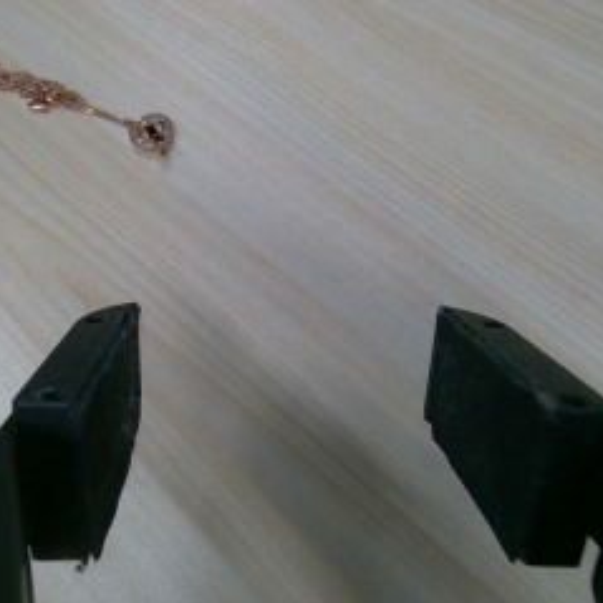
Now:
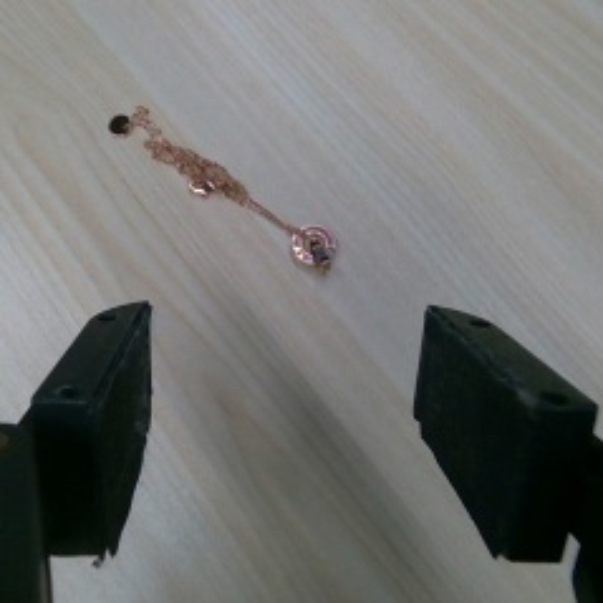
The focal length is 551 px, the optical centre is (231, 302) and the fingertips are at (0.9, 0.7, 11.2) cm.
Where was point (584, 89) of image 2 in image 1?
out of view
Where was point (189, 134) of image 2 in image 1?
[26, 61]
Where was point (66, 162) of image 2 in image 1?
out of view
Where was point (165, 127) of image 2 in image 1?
[2, 60]
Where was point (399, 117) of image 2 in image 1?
[220, 7]
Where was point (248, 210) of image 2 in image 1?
[87, 115]
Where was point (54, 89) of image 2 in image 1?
out of view
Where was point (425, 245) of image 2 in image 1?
[260, 111]
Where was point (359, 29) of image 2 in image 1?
out of view
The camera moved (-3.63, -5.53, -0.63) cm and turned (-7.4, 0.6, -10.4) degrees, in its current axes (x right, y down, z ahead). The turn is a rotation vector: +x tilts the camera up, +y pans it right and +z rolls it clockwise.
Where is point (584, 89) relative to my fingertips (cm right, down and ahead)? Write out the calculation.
In image 1: out of view, so can't triangulate
Depth ≈ 16.1 cm
Right of the camera = (x - centre x) · depth / focal length = (584 - 231) · 16.1 / 551 = 10.3 cm
Down from the camera = (y - centre y) · depth / focal length = (89 - 302) · 16.1 / 551 = -6.2 cm
From the fingertips = (right, down, depth) - fingertips = (10.3, -6.2, 16.1) - (0.9, 0.7, 11.2) = (9.4, -6.9, 4.9) cm
If I closed now, would that point be between the fingertips? no
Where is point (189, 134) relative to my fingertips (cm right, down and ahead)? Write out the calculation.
In image 1: (26, 61)
Lens distortion: small
Without the rotation = (26, 61) rotated by (7.4, -0.6, 10.4) degrees = (61, -68)
Disparity in y = -68 - 134 = -202 px
Pixels from centre = -68 - 302 = -370 px
Depth = (focal length · move down - pixels from centre · move ahead) / disparity = (551 · (-5.53) - (-370) · (-0.63)) / (-202) = (-3047.03 - 233.1) / (-202) = -3280.13 / (-202) = 16.2 cm
Right of the camera = (x - centre x) · depth / focal length = (189 - 231) · 16.2 / 551 = -1.2 cm
Down from the camera = (y - centre y) · depth / focal length = (134 - 302) · 16.2 / 551 = -4.9 cm
From the fingertips = (right, down, depth) - fingertips = (-1.2, -4.9, 16.2) - (0.9, 0.7, 11.2) = (-2.1, -5.6, 5.0) cm
If I closed now, would that point be between the fingertips? no
